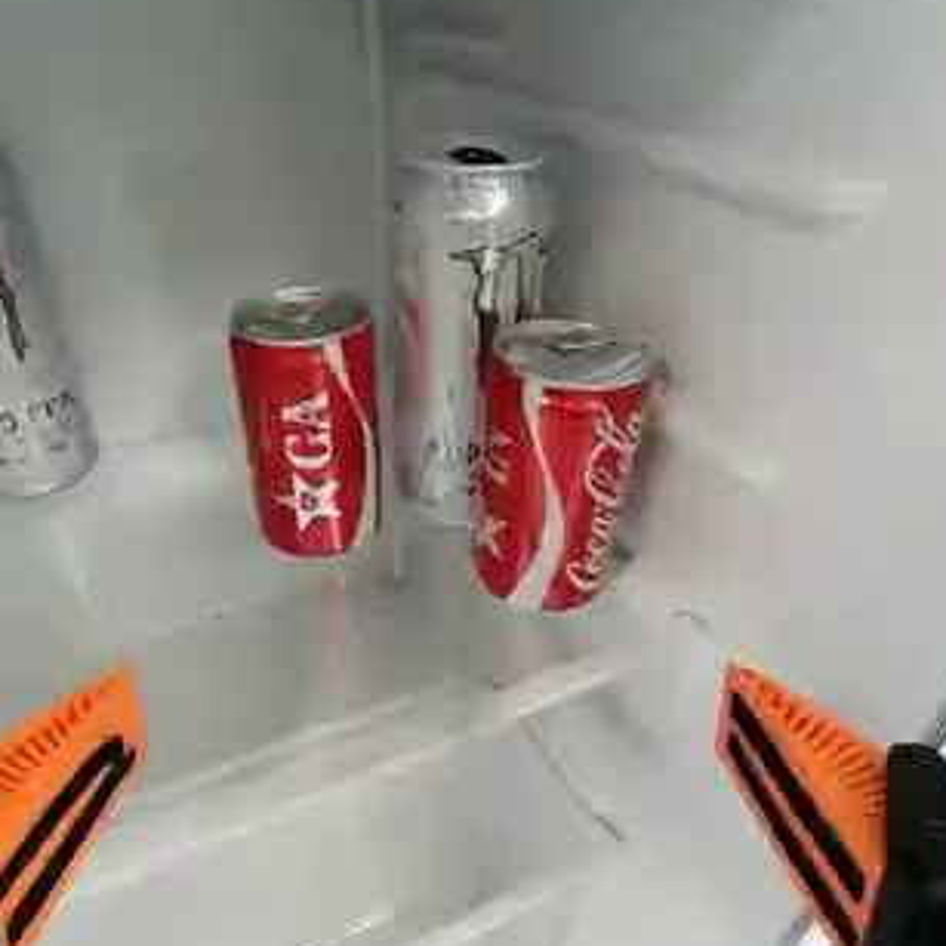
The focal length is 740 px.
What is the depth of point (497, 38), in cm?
29.9
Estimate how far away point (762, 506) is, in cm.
25.0
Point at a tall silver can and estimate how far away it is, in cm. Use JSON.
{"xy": [473, 211], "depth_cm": 25.7}
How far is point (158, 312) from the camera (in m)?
0.394
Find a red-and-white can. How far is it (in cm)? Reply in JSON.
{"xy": [303, 343], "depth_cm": 26.7}
